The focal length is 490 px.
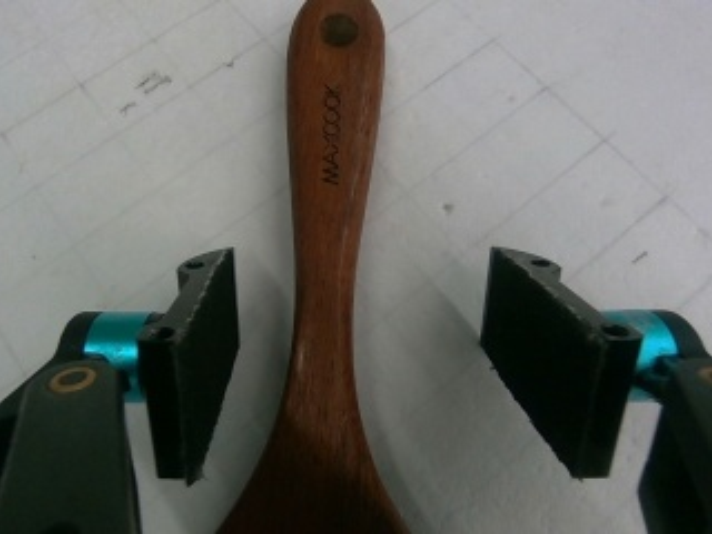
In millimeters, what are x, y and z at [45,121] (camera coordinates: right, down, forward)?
(-81, -38, 119)

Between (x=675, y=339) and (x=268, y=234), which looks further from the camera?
(x=268, y=234)

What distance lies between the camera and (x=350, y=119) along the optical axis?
105 mm

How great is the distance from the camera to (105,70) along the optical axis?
124 mm

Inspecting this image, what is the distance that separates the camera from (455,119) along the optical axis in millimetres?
125

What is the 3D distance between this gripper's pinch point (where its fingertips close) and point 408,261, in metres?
0.015

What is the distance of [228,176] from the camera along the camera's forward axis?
117 millimetres

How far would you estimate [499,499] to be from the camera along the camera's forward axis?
10.0cm

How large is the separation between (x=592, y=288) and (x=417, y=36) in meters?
0.078

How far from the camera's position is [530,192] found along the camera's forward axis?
12.0cm

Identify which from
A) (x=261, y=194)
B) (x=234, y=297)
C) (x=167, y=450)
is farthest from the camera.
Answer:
(x=261, y=194)

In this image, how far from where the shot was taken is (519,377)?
83 mm

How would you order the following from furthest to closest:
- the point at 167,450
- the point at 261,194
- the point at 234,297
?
the point at 261,194 → the point at 234,297 → the point at 167,450

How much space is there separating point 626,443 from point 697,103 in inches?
3.43

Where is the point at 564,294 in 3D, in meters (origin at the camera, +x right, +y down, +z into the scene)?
(0.030, 0.004, 0.073)

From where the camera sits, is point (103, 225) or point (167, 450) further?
point (103, 225)

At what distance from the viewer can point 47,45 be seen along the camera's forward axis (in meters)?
0.126

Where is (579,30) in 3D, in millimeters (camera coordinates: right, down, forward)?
(59, -64, 135)

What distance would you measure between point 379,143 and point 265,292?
4.7cm

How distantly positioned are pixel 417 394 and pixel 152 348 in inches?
2.42

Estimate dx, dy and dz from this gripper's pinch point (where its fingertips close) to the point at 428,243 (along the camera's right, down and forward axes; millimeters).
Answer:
(18, -12, 2)

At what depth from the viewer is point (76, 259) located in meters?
0.109

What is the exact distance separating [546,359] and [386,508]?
35 millimetres

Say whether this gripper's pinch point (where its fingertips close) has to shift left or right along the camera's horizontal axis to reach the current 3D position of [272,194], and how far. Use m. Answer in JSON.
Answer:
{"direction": "left", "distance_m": 0.019}

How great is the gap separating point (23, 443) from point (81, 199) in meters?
0.080

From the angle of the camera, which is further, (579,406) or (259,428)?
(259,428)

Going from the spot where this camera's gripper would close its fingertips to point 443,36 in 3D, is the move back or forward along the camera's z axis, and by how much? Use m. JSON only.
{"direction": "forward", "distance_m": 0.019}
